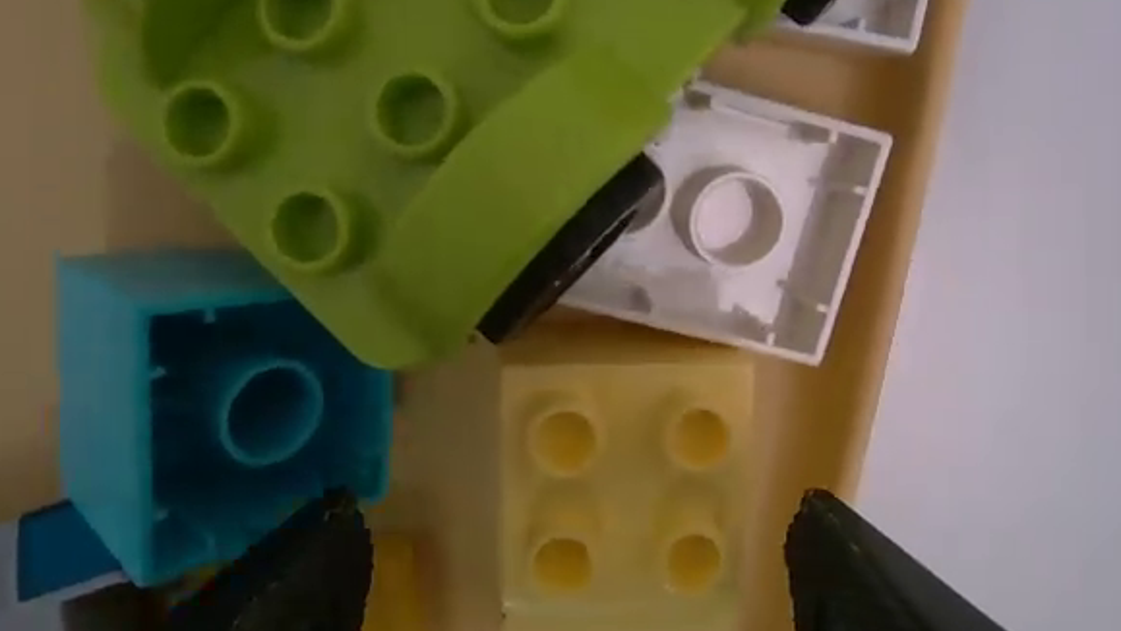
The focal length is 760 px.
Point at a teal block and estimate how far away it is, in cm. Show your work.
Pixel: (225, 405)
Edge pixels: (60, 420), (389, 416)
Size in the image = sqrt((389 - 60)^2 + (420 - 416)^2) = 329 px
True size ≈ 4.0 cm
Depth = focal length * true size / size in the image = 760 * 4.0 / 329 = 9.2 cm
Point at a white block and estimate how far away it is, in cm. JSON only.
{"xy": [740, 219], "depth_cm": 10.1}
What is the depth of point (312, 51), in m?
0.077
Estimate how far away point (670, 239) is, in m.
0.101
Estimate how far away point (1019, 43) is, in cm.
11.1
